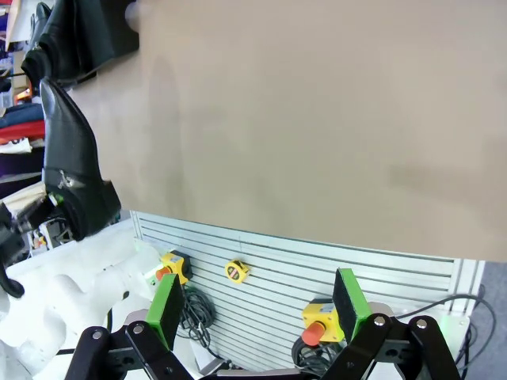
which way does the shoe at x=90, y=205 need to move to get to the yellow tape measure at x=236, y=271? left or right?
right
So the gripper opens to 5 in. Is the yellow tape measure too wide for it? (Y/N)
N
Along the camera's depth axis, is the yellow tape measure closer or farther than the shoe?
farther
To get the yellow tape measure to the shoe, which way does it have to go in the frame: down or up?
up
